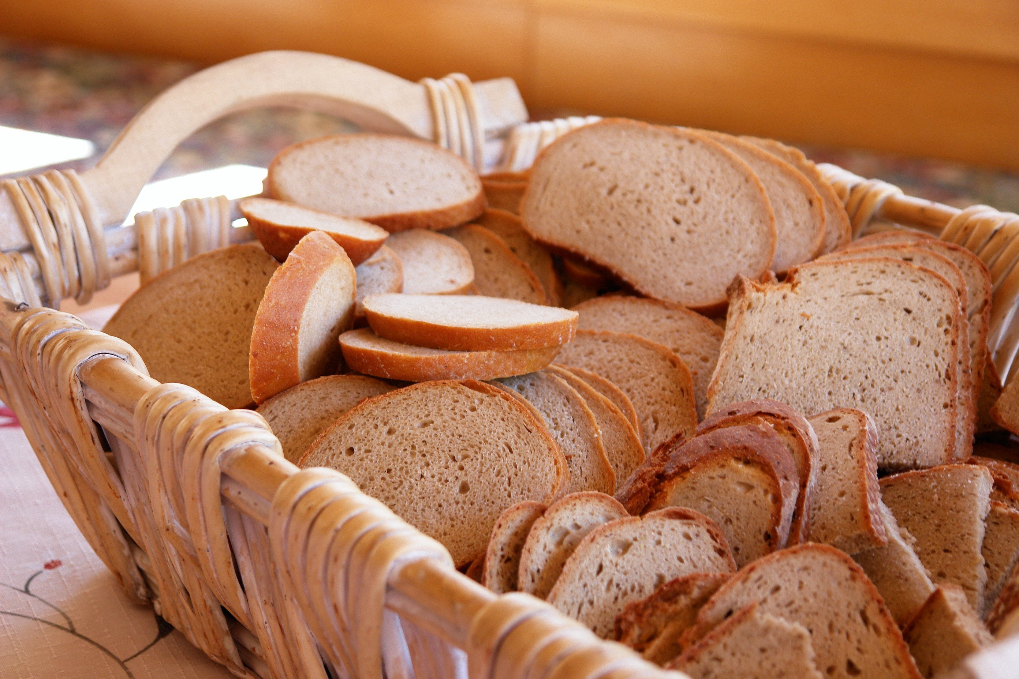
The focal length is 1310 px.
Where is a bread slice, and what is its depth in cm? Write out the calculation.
Pixel: (444, 457)
Endpoints: (316, 441), (564, 475)
Span in the image = √((564 − 316)² + (475 − 441)²) = 250 px
Physical span ≈ 10.5 cm
Distance from the camera = focal length × physical span ÷ span in the image = 1310 × 10.5 ÷ 250 = 55.0 cm
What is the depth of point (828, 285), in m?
0.642
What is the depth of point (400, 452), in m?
0.547
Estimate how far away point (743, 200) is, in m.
0.709
